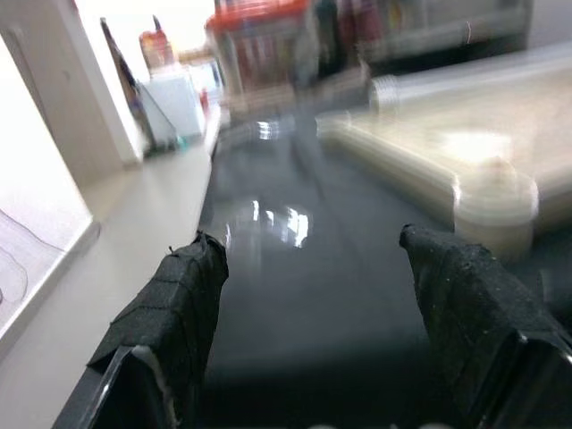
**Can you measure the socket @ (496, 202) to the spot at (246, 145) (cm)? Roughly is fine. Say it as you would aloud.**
Fifty centimetres

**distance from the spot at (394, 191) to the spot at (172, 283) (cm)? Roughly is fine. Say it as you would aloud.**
Thirty-six centimetres

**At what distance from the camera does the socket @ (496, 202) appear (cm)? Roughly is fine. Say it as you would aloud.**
Twenty-eight centimetres

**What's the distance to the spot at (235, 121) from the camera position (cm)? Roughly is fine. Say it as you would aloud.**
Ninety-one centimetres

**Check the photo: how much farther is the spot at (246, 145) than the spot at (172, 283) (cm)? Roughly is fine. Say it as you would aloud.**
Sixty-two centimetres

